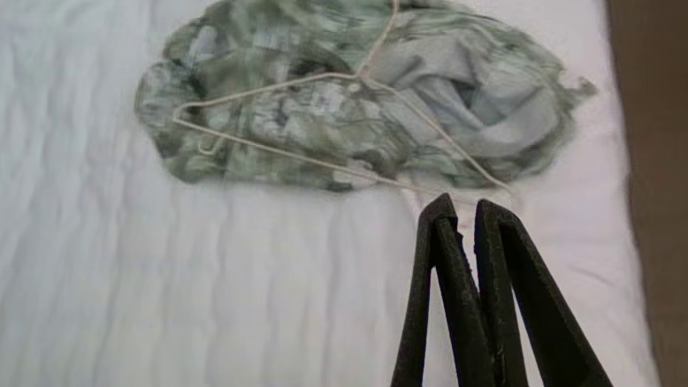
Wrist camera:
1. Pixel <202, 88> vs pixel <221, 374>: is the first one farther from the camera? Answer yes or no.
yes
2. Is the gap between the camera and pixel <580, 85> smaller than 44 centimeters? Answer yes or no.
no
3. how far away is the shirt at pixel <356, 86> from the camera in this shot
From the look of it, the shirt at pixel <356, 86> is 64.9 centimeters from the camera.
